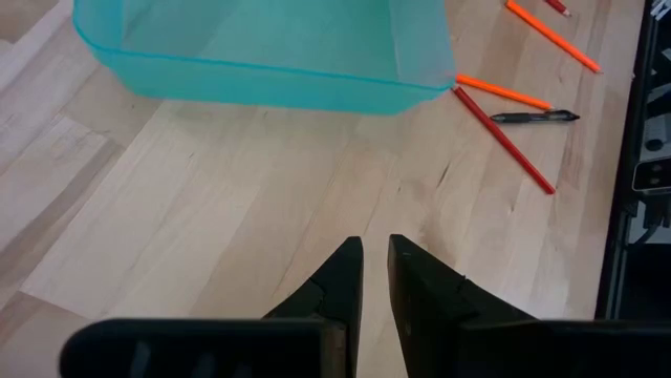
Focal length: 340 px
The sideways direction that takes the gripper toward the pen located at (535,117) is right.
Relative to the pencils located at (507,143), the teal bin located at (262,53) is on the left in the image.
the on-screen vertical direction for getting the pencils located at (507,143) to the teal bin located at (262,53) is up
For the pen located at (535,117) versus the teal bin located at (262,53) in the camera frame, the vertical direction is down.
